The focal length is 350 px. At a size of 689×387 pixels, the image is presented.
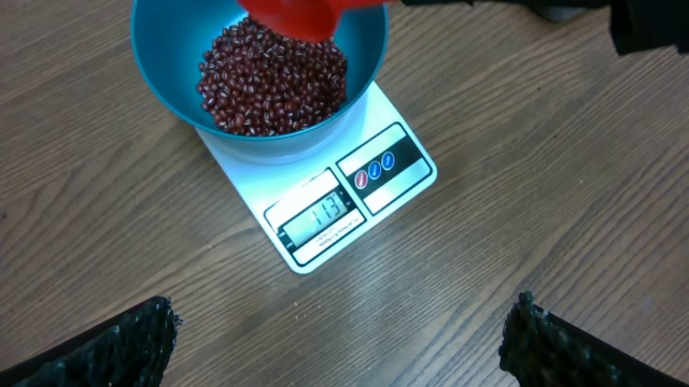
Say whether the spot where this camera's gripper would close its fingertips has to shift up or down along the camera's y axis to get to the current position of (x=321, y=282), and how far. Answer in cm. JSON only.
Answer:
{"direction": "down", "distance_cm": 4.2}

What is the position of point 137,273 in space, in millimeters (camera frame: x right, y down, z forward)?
(-176, 67, 292)

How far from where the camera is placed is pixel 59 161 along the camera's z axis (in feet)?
1.008

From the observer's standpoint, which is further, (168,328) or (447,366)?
(447,366)

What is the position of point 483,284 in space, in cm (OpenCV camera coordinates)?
(12.1, 7.9, 30.7)

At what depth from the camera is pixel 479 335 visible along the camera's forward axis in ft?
0.978

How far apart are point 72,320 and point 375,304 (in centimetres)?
24.9

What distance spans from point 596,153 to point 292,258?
30.8 centimetres

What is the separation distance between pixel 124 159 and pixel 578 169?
0.423 meters

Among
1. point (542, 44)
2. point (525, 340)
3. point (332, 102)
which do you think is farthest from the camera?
point (542, 44)

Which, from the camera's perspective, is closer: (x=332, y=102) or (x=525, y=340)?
(x=525, y=340)

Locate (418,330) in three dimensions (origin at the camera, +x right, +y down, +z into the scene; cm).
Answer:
(6.1, 11.6, 29.6)

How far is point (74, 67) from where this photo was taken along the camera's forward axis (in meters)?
0.325

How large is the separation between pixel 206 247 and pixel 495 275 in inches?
10.02

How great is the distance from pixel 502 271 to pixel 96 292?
348 millimetres

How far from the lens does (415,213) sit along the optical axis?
0.316m

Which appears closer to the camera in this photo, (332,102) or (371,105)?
(332,102)

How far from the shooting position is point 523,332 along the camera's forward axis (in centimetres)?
9.0

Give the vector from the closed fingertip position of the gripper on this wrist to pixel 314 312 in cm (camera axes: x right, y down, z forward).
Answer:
(-2.5, 6.6, 19.9)

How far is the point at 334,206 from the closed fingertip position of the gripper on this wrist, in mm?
203

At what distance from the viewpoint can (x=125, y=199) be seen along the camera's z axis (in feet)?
0.997

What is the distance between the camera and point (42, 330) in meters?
0.280

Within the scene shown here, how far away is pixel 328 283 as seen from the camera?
30.0 centimetres

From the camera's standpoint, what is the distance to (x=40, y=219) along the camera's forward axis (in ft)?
0.973

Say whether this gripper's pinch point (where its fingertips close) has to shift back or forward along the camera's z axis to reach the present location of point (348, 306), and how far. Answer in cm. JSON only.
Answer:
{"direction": "forward", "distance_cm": 20.2}

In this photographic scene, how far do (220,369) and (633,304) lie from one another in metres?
0.365

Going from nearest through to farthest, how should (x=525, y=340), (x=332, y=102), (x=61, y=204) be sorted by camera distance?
(x=525, y=340) < (x=332, y=102) < (x=61, y=204)
